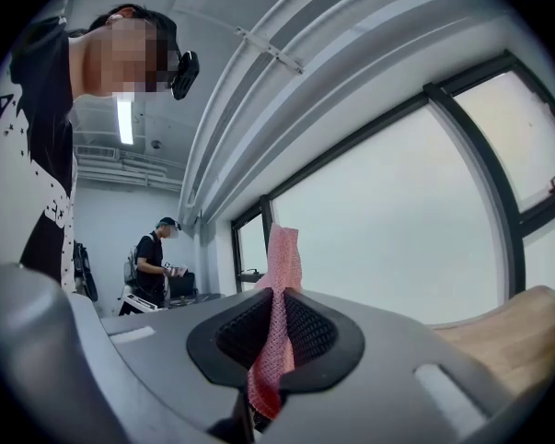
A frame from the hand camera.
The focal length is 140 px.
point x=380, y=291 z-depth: 655mm
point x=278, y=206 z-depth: 1446mm
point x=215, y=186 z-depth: 1555mm
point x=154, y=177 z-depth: 2030mm
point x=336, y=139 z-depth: 821mm
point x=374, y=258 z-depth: 711mm
